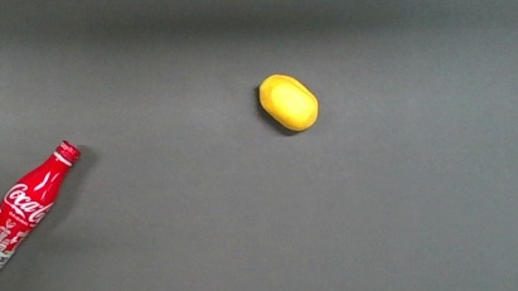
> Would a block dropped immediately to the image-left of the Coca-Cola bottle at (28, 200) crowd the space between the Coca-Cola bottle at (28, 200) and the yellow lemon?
no
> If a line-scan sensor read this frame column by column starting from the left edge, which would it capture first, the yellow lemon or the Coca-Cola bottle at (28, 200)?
the Coca-Cola bottle
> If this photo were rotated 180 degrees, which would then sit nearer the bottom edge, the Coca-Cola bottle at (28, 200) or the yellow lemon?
the yellow lemon
